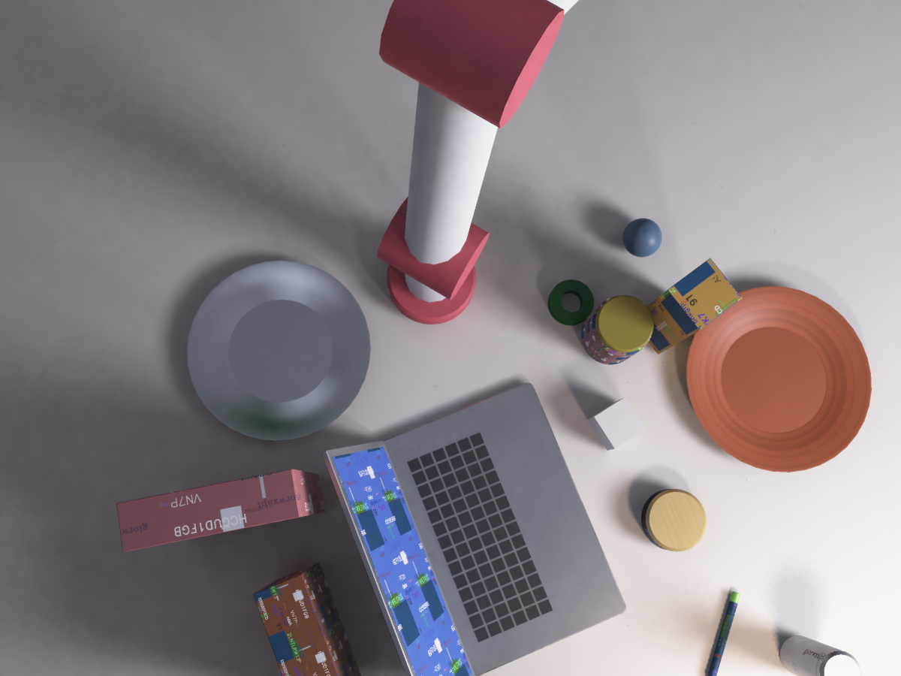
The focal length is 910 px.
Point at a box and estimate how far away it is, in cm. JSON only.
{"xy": [690, 306], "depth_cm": 113.3}
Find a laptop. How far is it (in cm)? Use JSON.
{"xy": [474, 537], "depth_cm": 125.9}
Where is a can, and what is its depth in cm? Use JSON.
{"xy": [673, 520], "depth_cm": 125.0}
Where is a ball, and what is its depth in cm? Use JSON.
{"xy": [642, 237], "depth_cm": 129.6}
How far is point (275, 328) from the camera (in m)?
1.307
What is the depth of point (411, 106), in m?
1.376
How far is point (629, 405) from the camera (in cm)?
125.8
